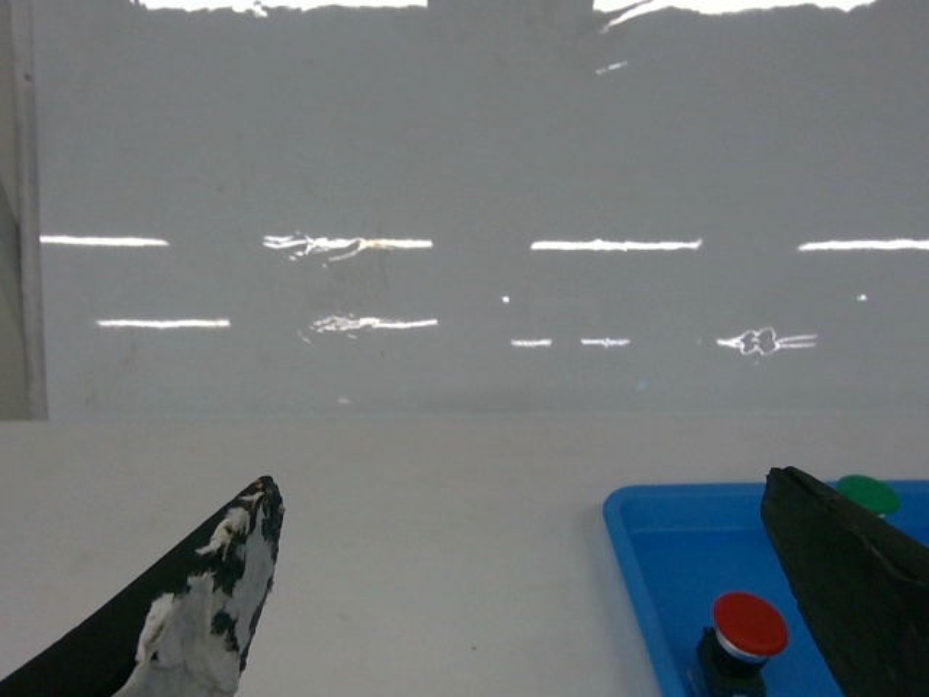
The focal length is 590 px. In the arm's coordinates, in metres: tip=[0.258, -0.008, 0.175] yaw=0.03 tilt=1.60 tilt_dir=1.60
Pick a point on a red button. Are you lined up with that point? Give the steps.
Red button: pixel (749, 623)
Spot straight below the gripper: below the image
Error right in the image ≈ 0.142 m
Error up in the image ≈ 0.130 m
Image right, in the arm's axes = (cos(yaw), sin(yaw)) = (cos(0.03), sin(0.03)) = (1.000, 0.030)
Image up, in the arm's axes = (-sin(yaw), cos(yaw)) = (-0.030, 1.000)
Move = error right × image right + error up × image up = 0.142 × (1.000, 0.030) + 0.130 × (-0.030, 1.000) = (0.138, 0.134) m
Target = tip + move = (0.258, -0.008) + (0.138, 0.134) = (0.396, 0.126) m
Length of the move = √(0.138² + 0.134²) = 0.192 m
Lined up (within 0.02 m)? 0.192 ≥ 0.02, so no
